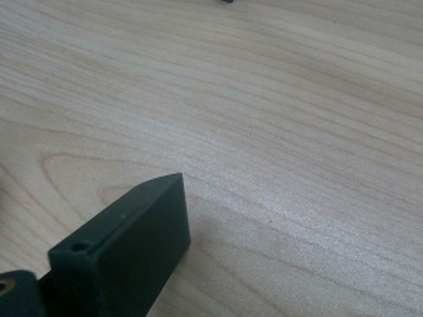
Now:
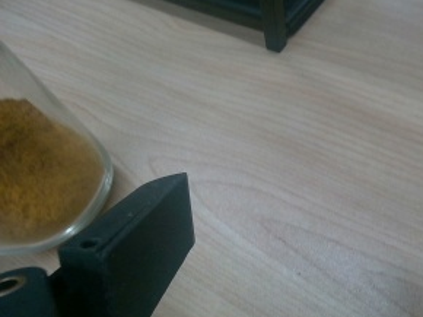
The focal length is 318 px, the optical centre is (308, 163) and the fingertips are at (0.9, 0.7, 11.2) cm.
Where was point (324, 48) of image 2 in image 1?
out of view
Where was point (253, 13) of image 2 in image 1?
out of view
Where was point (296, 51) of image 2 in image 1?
[254, 0]
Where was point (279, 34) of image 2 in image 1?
out of view
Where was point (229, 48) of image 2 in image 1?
out of view
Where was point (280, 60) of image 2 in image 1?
[232, 12]
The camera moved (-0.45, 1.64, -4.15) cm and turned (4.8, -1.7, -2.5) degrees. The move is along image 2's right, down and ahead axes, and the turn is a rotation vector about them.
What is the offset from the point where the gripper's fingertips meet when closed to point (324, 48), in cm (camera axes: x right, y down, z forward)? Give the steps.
Match in image 1: out of view, so can't triangulate
Estimated depth ≈ 13.5 cm
Right of the camera = (x − centre x) × depth ÷ focal length = (324 − 308) × 13.5 ÷ 318 = 0.7 cm
Down from the camera = (y − centre y) × depth ÷ focal length = (48 − 163) × 13.5 ÷ 318 = -4.9 cm
Offset = (right, down, depth) − fingertips = (0.7, -4.9, 13.5) − (0.9, 0.7, 11.2) = (-0.2, -5.6, 2.3) cm
Between the fingers? no
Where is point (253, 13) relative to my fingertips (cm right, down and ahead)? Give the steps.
Match in image 1: out of view, so can't triangulate
Estimated depth ≈ 13.5 cm
Right of the camera = (x − centre x) × depth ÷ focal length = (253 − 308) × 13.5 ÷ 318 = -2.3 cm
Down from the camera = (y − centre y) × depth ÷ focal length = (13 − 163) × 13.5 ÷ 318 = -6.4 cm
Offset = (right, down, depth) − fingertips = (-2.3, -6.4, 13.5) − (0.9, 0.7, 11.2) = (-3.2, -7.1, 2.3) cm
Between the fingers? no
